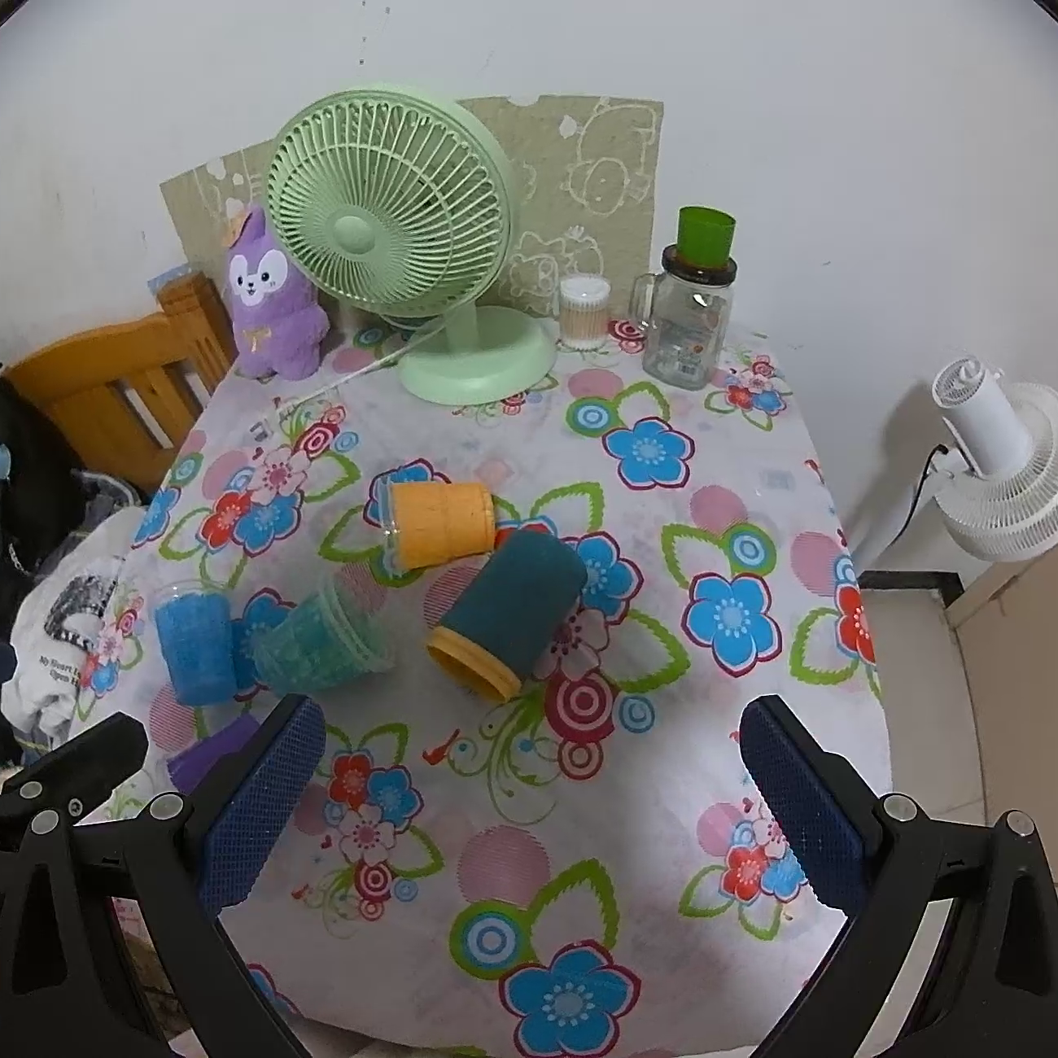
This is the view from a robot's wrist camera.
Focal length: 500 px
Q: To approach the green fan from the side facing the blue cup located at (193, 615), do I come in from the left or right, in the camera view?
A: Left
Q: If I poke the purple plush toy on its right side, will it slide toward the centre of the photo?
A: No
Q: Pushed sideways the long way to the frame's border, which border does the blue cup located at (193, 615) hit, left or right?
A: Right
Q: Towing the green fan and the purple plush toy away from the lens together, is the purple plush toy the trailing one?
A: No
